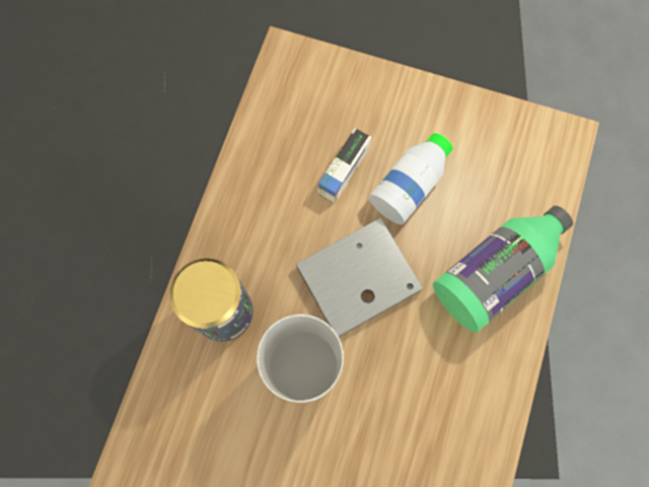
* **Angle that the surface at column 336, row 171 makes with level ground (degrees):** 0
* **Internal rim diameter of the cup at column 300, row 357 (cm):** 8
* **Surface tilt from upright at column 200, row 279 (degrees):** 90
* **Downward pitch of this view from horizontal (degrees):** 75
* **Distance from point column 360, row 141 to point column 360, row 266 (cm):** 14
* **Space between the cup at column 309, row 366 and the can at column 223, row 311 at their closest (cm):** 3
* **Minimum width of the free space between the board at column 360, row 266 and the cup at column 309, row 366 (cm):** 1
